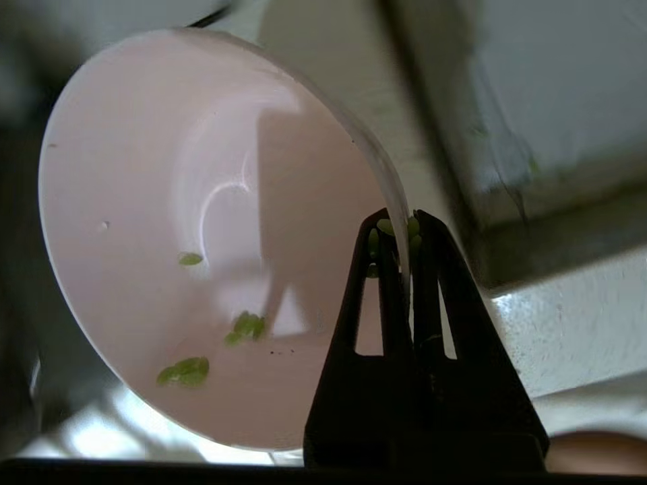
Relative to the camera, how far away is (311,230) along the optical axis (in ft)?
0.55

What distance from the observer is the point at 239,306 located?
189 millimetres

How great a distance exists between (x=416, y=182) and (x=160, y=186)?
0.24m

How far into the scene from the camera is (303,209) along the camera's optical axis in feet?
0.55

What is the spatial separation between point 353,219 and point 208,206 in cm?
6.2

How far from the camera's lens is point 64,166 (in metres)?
0.16

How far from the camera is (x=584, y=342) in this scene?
1.145 ft

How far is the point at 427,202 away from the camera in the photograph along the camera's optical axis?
0.36 m

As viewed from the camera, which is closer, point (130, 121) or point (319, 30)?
point (130, 121)

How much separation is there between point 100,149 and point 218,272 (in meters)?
0.06

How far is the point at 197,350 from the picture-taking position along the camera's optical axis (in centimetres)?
18.3

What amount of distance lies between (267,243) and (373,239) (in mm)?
69

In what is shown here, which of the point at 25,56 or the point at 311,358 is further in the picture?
the point at 25,56

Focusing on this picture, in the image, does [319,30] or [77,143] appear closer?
[77,143]

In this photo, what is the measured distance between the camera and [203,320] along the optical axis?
0.19 m

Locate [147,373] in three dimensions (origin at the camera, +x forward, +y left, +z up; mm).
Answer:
(173, 67, -51)

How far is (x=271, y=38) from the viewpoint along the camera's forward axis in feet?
1.26

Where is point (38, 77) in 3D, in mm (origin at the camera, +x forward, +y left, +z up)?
(431, 266, 155)

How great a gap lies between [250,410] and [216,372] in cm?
2.4

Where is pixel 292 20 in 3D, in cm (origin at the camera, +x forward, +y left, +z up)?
(38.0, 2.6, 19.2)
